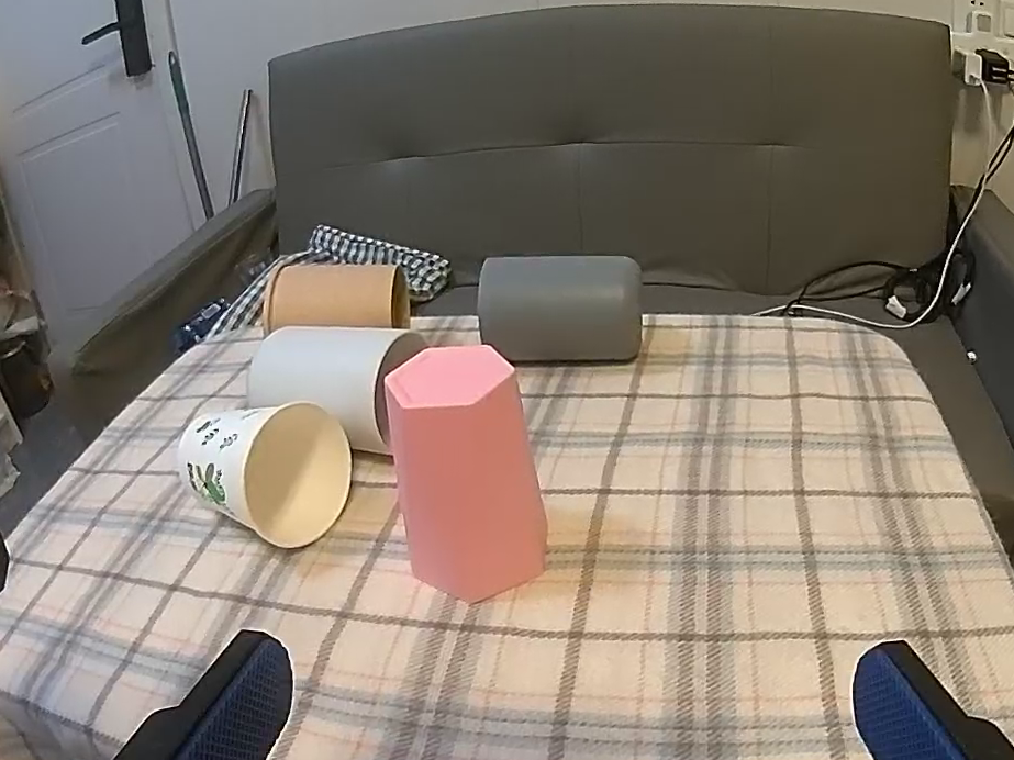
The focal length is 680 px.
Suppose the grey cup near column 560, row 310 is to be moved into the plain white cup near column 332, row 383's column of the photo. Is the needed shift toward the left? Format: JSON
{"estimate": "yes"}
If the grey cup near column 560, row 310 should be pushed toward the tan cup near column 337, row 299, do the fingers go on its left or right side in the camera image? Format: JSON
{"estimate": "right"}
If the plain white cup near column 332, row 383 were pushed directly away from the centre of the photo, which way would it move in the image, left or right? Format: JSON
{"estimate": "left"}
